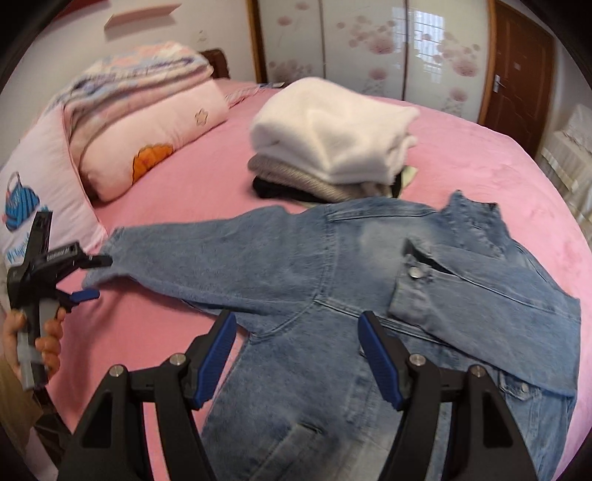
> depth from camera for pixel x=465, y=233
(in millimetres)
300 millimetres
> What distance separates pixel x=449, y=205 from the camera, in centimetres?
32.7 centimetres
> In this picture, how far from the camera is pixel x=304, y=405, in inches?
7.2 inches
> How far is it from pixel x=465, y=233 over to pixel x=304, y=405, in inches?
13.7 inches
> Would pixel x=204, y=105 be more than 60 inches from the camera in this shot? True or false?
False
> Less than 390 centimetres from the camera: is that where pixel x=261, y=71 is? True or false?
True
